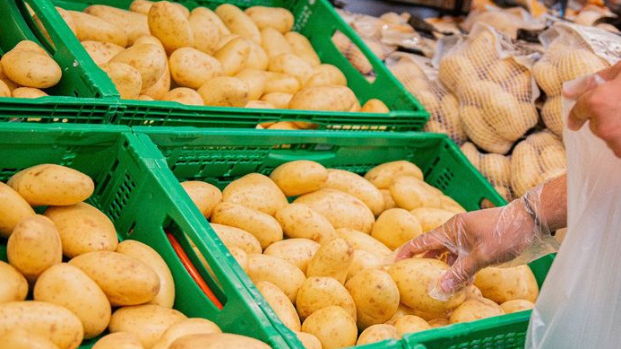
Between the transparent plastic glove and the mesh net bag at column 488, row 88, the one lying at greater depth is the mesh net bag.
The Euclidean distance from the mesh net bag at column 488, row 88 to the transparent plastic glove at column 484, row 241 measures 0.467 meters.
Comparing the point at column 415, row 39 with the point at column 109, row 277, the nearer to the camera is the point at column 109, row 277.
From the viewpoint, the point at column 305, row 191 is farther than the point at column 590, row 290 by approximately 0.320 meters.
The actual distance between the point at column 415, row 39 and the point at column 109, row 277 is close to 0.944 meters.
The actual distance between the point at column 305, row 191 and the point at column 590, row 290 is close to 0.434 meters.
